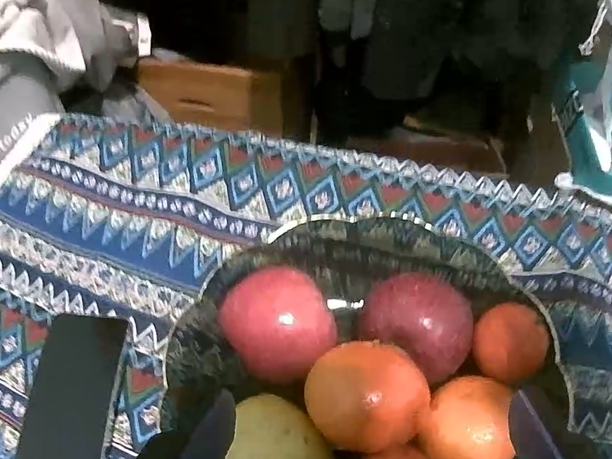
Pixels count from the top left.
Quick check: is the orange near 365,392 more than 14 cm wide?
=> nope
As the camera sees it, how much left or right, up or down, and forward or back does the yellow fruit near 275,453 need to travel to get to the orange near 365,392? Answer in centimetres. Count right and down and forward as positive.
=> [4.6, -3.2, 0.7]
